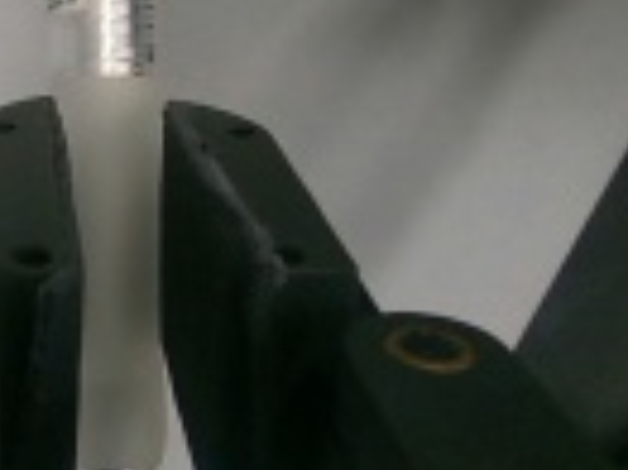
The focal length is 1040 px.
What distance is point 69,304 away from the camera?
0.251 ft

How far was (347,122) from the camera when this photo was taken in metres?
0.19

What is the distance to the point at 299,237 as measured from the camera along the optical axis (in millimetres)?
84

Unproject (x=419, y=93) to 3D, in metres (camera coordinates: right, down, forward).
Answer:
(0.018, -0.027, 0.205)

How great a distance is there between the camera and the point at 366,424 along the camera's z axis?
0.239 ft

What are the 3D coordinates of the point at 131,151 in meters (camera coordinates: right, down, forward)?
(-0.017, -0.008, 0.098)

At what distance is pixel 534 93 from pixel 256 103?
6.9 centimetres

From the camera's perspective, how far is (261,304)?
8.0 centimetres

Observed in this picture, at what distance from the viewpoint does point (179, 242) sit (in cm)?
9.6

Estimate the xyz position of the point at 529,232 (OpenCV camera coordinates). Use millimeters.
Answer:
(40, -1, 219)

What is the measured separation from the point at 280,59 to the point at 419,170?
3.5 centimetres

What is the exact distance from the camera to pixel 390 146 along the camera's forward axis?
199 millimetres

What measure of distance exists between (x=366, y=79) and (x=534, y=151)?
0.04 meters

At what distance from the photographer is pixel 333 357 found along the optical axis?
0.08m

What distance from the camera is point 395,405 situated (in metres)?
0.07

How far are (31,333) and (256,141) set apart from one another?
0.106 ft

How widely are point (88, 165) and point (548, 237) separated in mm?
141
